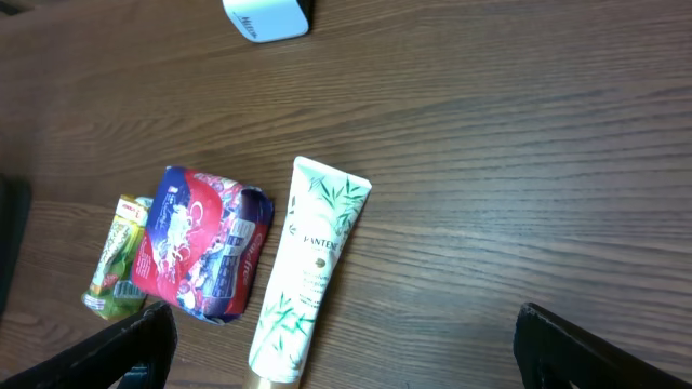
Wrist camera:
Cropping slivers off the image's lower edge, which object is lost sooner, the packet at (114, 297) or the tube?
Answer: the packet
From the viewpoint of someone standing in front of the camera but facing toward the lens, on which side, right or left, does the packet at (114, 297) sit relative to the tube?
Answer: right
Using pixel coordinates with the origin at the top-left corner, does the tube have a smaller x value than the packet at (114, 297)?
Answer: no
